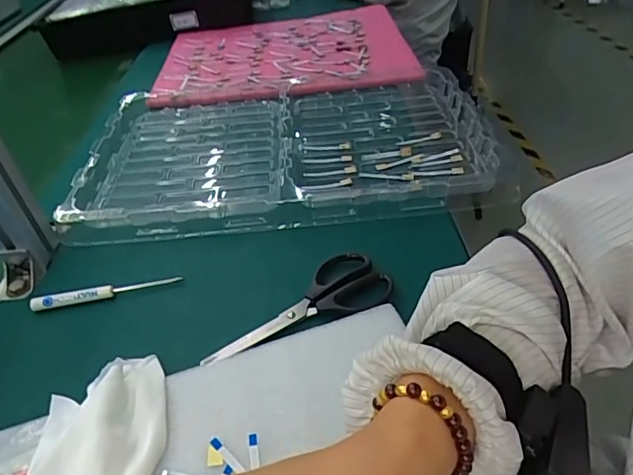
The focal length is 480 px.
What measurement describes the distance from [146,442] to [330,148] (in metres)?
0.39

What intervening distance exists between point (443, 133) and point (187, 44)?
1.964 feet

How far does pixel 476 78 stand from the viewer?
1.67 meters

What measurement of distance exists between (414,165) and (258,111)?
257 mm

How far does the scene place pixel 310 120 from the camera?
0.65 m

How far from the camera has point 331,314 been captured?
38.7 cm

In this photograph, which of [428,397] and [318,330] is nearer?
[428,397]

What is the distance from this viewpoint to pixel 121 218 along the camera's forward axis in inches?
19.38

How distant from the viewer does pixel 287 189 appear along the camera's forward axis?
0.50 m

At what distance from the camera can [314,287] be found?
41.3cm

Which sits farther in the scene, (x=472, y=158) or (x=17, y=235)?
(x=472, y=158)

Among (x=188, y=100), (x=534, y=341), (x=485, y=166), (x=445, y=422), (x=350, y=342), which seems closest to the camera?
(x=445, y=422)

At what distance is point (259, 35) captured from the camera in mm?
927

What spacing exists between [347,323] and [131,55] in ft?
2.82

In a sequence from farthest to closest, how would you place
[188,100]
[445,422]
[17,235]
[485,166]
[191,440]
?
[188,100] → [485,166] → [17,235] → [191,440] → [445,422]

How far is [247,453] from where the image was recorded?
0.31 metres

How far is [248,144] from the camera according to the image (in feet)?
2.00

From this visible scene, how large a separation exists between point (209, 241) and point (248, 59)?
464 millimetres

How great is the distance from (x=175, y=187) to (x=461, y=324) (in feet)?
1.27

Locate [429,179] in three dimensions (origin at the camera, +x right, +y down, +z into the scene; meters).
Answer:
(0.123, -0.064, 0.529)

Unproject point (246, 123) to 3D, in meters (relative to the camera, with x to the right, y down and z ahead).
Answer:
(-0.095, -0.155, 0.657)

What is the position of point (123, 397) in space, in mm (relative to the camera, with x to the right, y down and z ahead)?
(-129, 107, 323)

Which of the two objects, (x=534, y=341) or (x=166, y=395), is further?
(x=166, y=395)
